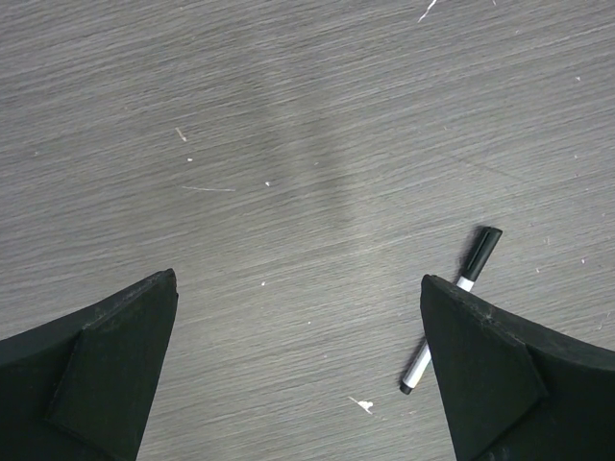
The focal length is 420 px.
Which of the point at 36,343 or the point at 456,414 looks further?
the point at 456,414

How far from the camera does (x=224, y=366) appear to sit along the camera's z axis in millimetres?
317

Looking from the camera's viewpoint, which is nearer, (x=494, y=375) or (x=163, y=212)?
(x=494, y=375)

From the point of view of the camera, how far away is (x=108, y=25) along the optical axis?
10.59 inches

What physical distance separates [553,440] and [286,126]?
246mm

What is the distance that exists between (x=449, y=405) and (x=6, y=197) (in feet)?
1.026

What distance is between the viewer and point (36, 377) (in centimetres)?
7.1

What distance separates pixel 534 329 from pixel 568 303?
269mm

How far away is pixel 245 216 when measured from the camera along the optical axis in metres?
0.295

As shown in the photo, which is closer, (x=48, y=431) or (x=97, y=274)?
(x=48, y=431)

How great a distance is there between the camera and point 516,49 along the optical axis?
0.279 metres

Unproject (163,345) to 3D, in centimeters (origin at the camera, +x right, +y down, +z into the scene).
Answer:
(-4.8, 3.8, 13.6)

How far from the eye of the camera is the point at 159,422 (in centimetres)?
32.4

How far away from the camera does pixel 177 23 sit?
0.270 metres

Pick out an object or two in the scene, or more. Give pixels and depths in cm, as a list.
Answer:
- marker [479, 255]: 29.6 cm

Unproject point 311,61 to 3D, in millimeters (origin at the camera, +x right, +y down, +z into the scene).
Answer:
(3, -112, 277)

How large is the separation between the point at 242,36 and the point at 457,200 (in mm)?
186

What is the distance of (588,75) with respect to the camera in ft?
0.931
